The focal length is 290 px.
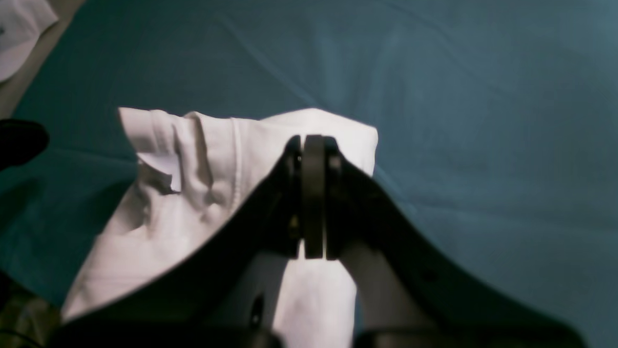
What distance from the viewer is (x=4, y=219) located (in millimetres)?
398

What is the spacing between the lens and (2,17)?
1.952 ft

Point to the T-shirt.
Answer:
(192,189)

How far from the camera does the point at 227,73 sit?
0.366 metres

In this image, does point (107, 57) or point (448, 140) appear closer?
point (448, 140)

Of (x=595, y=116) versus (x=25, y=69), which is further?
(x=25, y=69)

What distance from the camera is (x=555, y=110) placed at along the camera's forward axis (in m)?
0.220

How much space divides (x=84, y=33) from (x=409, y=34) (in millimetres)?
553

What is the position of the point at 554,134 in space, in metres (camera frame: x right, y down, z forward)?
(0.191, -0.030, 0.214)

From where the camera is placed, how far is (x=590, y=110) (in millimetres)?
212

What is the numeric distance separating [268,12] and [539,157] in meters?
0.352

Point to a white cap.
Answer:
(11, 27)

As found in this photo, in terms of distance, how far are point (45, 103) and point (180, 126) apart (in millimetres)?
420

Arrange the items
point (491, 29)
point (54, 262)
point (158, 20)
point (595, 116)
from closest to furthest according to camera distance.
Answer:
point (595, 116) → point (491, 29) → point (54, 262) → point (158, 20)

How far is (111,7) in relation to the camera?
0.515m

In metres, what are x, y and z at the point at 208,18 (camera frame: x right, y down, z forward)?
(-0.146, -0.226, 0.420)

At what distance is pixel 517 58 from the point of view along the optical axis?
246 mm

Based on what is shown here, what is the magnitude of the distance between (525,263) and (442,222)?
0.191ft

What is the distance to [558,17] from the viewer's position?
0.810 feet
